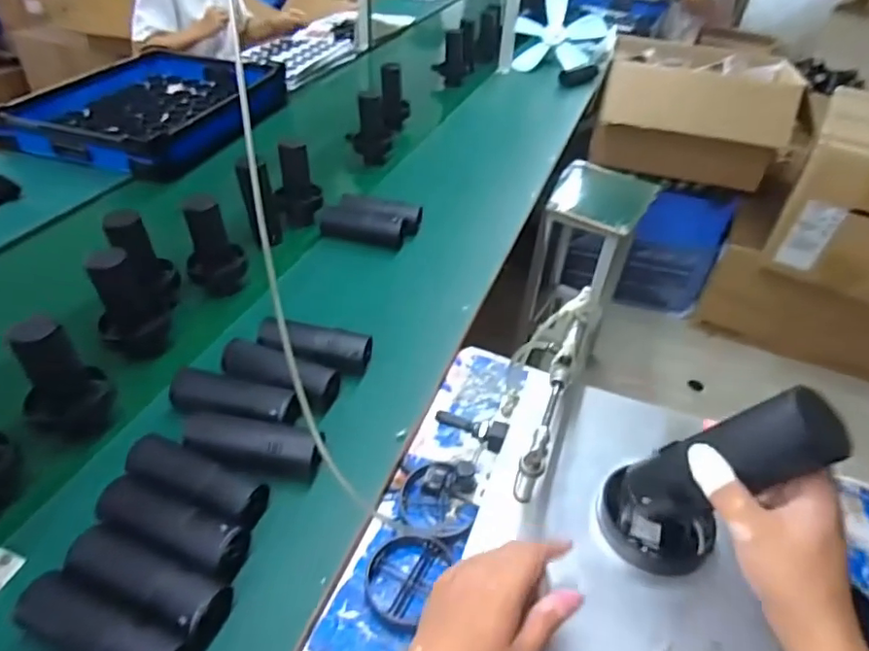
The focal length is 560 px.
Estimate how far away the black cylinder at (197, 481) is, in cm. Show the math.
Endpoints: (130, 448), (264, 511)
Actual size: about 17.1 cm
Size in pixels = sqrt((264 - 130)^2 + (511 - 448)^2) = 148 px
Distance from the camera = focal length * actual size / size in pixels = 560 * 17.1 / 148 = 64.7 cm
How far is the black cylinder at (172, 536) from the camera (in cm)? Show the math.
Endpoints: (100, 495), (245, 561)
Actual size: about 17.1 cm
Size in pixels = sqrt((245 - 100)^2 + (561 - 495)^2) = 159 px
Distance from the camera = focal length * actual size / size in pixels = 560 * 17.1 / 159 = 60.2 cm
